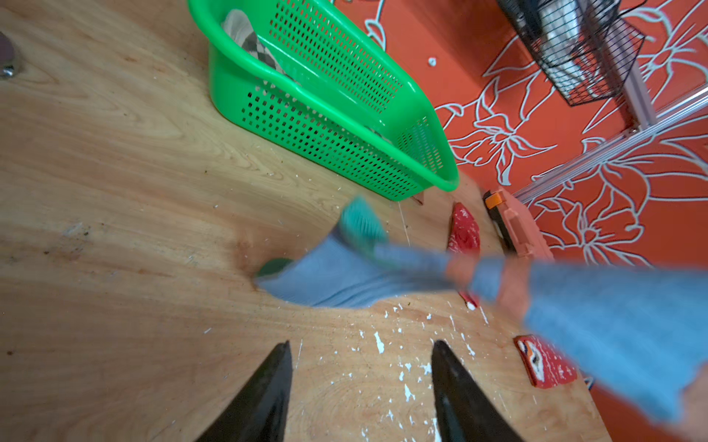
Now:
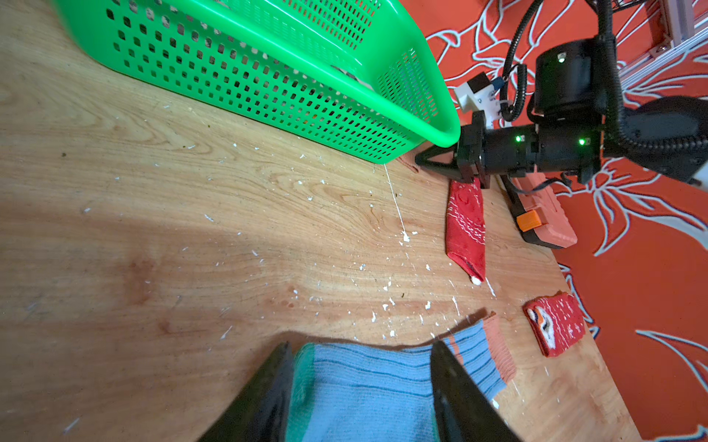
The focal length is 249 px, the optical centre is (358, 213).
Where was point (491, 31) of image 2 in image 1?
[489, 106]
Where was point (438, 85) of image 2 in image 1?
[444, 144]
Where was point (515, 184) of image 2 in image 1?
[510, 232]
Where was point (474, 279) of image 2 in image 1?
[469, 304]
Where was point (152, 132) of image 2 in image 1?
[250, 162]
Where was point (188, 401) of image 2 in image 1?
[267, 336]
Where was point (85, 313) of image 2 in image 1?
[215, 267]
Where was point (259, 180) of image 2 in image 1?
[311, 202]
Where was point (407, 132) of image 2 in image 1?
[419, 178]
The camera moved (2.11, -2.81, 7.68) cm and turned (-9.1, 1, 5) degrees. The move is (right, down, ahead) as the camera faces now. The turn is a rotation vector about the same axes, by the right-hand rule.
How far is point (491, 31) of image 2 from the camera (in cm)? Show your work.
In image 1: (489, 106)
Lens distortion: small, but non-square pixels can throw off triangulation
Depth ≈ 50.0 cm
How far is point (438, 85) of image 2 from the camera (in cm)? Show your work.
In image 1: (444, 144)
Lens distortion: small, but non-square pixels can throw off triangulation
Depth ≈ 32.1 cm
